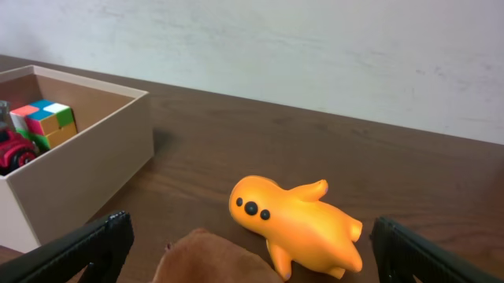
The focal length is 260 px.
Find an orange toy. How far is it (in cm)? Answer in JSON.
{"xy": [309, 230], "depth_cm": 23.6}
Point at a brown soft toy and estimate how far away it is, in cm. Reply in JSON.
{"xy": [203, 259], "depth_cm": 19.3}
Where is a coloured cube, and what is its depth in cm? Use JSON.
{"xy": [42, 119], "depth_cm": 34.0}
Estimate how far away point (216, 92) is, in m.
0.626
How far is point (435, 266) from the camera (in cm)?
6.4
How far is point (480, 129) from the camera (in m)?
0.582
